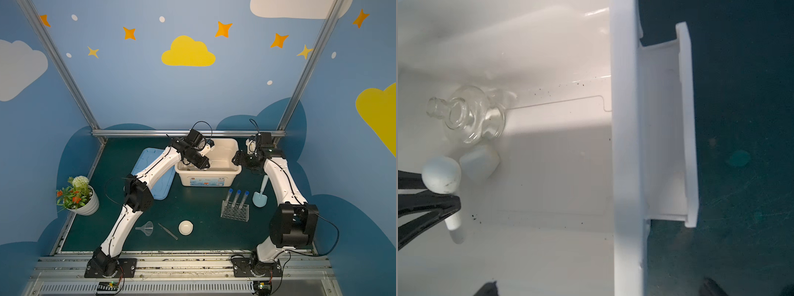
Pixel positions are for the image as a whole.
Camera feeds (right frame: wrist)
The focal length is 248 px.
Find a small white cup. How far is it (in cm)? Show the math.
Pixel: (479, 164)
Edge pixels: (470, 151), (490, 175)
Size in the image = √((490 - 470)² + (175 - 151)²) = 31 px
Physical size ≈ 4.0 cm
Distance from the camera = focal length × physical size / size in the image = 248 × 4.0 / 31 = 32.0 cm
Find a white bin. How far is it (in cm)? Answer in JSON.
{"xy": [623, 142], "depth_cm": 11.4}
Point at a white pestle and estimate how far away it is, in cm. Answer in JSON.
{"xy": [440, 175], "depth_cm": 18.0}
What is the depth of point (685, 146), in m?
0.118
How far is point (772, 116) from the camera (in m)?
0.237
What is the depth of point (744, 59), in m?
0.251
